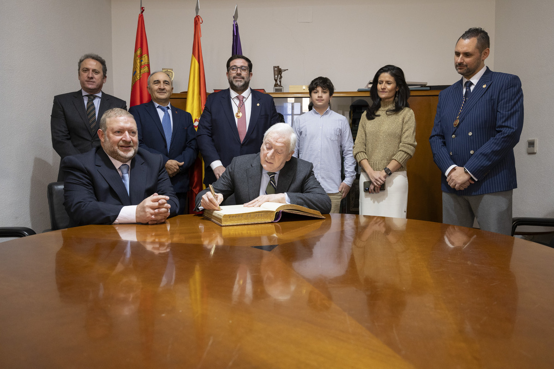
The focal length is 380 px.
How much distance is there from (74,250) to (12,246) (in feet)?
0.82

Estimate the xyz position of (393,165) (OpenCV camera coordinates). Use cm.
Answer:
(89, -14, 290)

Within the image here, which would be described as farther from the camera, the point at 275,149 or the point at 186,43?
the point at 186,43

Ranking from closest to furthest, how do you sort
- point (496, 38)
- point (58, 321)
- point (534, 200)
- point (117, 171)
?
point (58, 321) → point (117, 171) → point (534, 200) → point (496, 38)

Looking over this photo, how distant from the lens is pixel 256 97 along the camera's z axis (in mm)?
3234

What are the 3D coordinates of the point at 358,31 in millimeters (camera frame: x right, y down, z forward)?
(1000, -1889, 4707)

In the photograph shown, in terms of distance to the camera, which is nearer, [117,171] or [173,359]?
[173,359]

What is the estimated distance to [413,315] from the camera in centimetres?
69

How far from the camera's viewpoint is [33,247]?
1204 mm

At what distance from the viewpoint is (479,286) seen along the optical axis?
849 millimetres

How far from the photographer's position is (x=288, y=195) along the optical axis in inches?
74.4

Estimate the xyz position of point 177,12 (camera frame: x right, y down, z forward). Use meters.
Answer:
(-1.25, -2.16, 4.79)

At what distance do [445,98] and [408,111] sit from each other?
34 centimetres

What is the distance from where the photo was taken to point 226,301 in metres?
0.74

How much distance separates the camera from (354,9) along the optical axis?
4.70m

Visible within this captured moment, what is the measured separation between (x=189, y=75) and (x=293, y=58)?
4.35 ft

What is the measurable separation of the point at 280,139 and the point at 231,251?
1.02 meters

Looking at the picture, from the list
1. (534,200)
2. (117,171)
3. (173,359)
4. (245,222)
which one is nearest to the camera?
(173,359)

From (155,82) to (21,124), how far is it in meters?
1.17

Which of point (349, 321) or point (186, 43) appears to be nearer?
point (349, 321)

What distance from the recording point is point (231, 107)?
3.16 meters

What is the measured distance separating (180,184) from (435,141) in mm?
1971

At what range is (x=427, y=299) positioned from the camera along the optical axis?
0.77 meters
